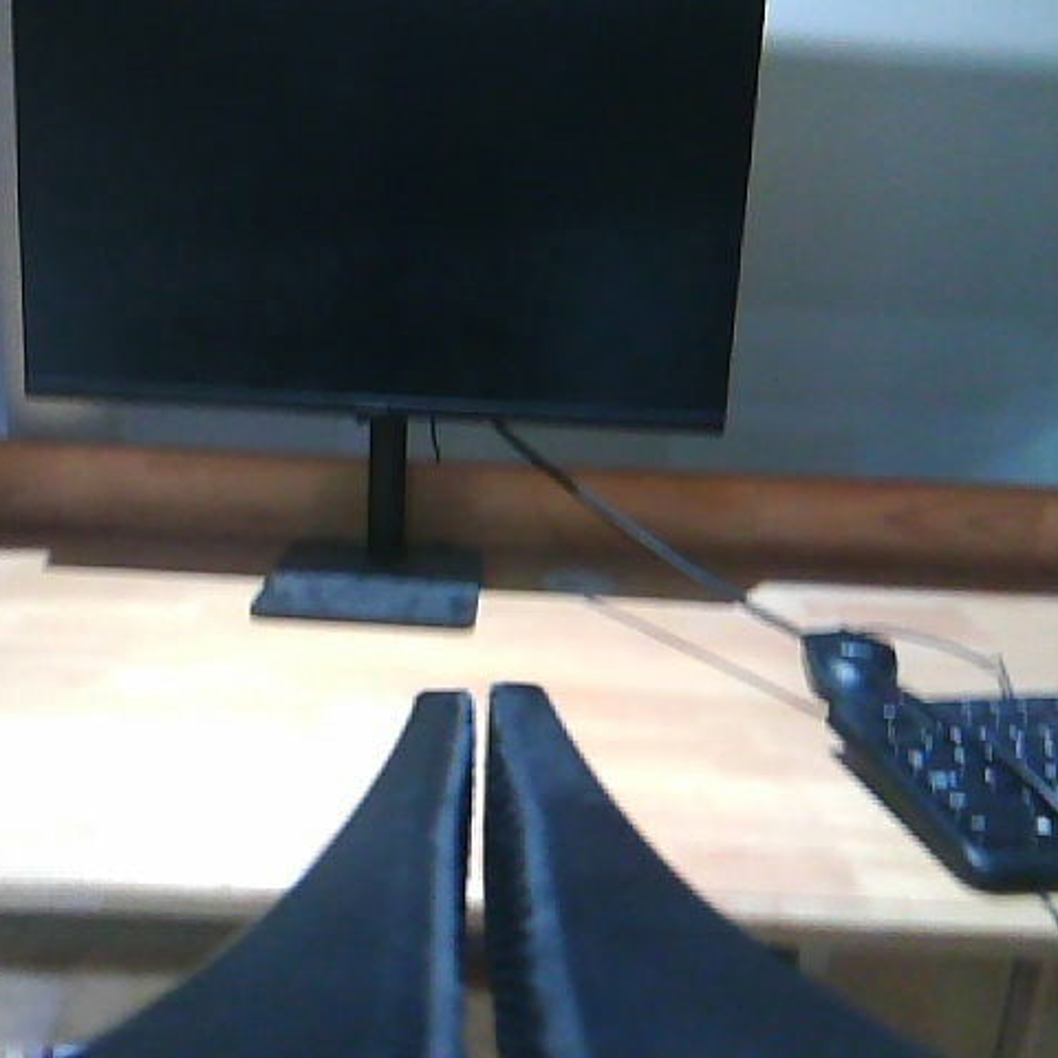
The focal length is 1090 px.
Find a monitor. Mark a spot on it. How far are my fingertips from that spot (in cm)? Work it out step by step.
Where the fingertips would meet: pixel (482, 764), depth: about 12.0 cm
Monitor: pixel (391, 199), depth: about 79.9 cm
Ahead = object depth - fingertip depth = 79.9 - 12.0 = 67.9 cm
Right of the fingertips: about -6.6 cm
Down from the fingertips: about -24.4 cm
Total distance = sqrt(ahead^2 + right^2 + down^2) = sqrt(67.9^2 + (-6.6)^2 + (-24.4)^2) = 72.5 cm
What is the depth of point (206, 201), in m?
0.800
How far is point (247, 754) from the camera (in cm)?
64.0
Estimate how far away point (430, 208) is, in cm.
80.1
